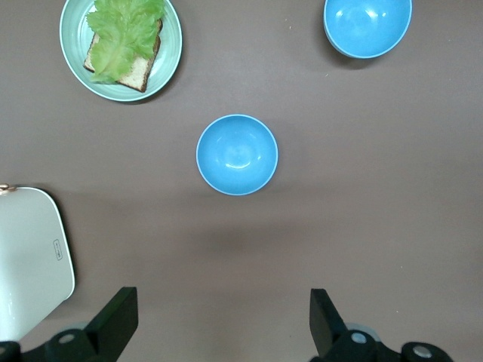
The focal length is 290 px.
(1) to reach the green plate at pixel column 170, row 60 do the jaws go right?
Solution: No
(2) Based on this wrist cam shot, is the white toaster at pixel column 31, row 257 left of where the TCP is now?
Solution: Yes
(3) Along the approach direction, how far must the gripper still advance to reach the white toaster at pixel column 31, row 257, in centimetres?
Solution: 28.2 centimetres more.
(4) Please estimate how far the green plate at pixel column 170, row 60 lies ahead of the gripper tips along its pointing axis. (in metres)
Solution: Around 0.355 metres to go.
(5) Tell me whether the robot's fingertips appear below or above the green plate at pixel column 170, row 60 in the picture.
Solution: The robot's fingertips appear below the green plate at pixel column 170, row 60 in the picture.
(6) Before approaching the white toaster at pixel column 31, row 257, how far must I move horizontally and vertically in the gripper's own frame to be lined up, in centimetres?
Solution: Move 32.2 centimetres to the left and 7.8 centimetres down.
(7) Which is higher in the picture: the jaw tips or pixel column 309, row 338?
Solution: In the picture, the jaw tips appear higher than pixel column 309, row 338.
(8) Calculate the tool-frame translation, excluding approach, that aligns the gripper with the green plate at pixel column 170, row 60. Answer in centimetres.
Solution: To center the green plate at pixel column 170, row 60 on the tool axis, the gripper moves 11.6 centimetres to the left and 24.3 centimetres up.
